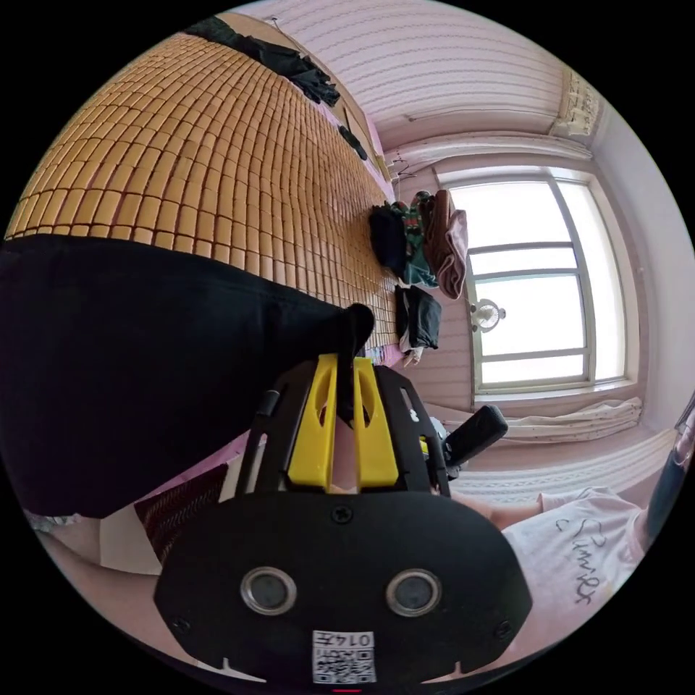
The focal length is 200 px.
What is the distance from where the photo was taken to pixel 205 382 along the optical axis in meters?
0.182

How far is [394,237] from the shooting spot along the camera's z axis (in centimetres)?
69.7

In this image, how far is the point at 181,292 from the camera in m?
0.155

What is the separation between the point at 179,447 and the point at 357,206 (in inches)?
32.38

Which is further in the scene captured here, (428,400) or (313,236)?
(428,400)

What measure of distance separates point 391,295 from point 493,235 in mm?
1635

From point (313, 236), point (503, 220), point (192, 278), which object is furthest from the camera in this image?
point (503, 220)

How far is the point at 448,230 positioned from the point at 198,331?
0.783 metres

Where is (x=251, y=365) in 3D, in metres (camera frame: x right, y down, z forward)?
(-0.123, 0.014, 0.236)

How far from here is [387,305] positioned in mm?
796

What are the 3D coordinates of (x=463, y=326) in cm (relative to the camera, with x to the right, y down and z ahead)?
(105.4, -25.9, 171.8)

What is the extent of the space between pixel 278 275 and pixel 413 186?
211.2 centimetres

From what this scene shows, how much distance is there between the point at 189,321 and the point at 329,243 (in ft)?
1.247

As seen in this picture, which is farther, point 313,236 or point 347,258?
point 347,258

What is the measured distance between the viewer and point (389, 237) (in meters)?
0.691

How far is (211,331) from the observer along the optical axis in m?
0.189

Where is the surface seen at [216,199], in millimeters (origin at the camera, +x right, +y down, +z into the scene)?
(-186, -214, 194)

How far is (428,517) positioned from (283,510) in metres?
0.041

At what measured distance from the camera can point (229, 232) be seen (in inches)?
8.73

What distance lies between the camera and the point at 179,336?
6.15 inches

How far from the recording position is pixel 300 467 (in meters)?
0.063

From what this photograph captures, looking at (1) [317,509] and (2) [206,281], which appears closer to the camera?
(1) [317,509]

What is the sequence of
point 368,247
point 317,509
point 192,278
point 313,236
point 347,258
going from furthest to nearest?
point 368,247, point 347,258, point 313,236, point 192,278, point 317,509
